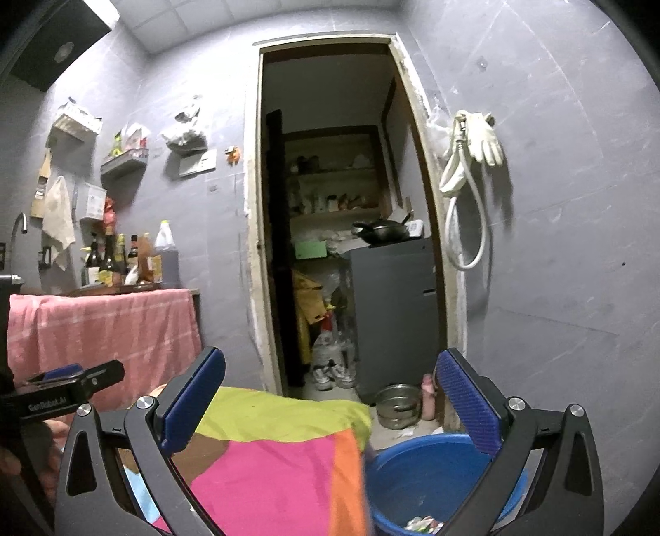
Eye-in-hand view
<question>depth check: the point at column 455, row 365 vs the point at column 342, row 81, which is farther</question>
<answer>the point at column 342, row 81</answer>
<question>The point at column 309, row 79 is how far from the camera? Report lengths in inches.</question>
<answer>roughly 53.9 in</answer>
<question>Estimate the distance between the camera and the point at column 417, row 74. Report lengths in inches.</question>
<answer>roughly 33.0 in</answer>
